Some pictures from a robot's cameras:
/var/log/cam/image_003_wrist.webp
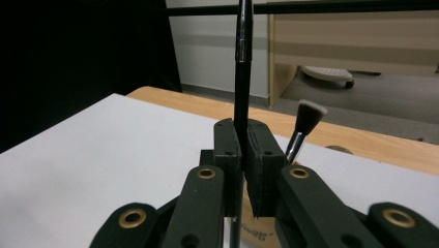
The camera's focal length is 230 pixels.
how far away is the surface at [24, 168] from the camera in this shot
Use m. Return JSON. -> {"value_m": 0.388}
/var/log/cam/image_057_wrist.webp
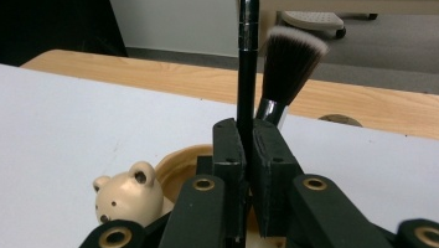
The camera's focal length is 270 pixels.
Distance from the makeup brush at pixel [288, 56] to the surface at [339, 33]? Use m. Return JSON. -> {"value_m": 1.799}
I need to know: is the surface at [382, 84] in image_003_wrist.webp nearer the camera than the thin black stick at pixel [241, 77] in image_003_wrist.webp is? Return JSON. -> {"value": false}
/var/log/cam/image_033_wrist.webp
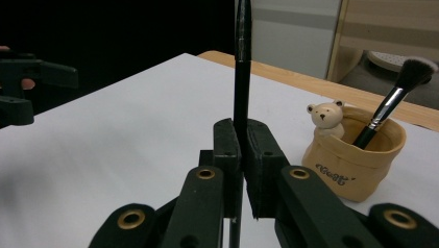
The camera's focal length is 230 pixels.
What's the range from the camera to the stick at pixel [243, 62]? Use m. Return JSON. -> {"value_m": 0.089}
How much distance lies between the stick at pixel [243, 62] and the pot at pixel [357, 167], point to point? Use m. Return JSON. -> {"value_m": 0.184}
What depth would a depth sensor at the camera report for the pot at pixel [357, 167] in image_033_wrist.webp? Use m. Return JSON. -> {"value_m": 0.212}
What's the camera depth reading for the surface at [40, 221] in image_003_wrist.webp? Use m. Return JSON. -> {"value_m": 0.293}
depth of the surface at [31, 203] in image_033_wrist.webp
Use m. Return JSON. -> {"value_m": 0.283}
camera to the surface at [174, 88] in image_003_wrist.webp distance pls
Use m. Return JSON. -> {"value_m": 1.627}
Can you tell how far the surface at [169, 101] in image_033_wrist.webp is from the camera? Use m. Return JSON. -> {"value_m": 0.449}
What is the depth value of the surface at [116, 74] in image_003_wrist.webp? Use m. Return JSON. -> {"value_m": 1.215}
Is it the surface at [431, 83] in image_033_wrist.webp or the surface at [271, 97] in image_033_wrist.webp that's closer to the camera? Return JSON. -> {"value": "surface at [271, 97] in image_033_wrist.webp"}
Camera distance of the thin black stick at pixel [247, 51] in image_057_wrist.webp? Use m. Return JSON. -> {"value_m": 0.090}
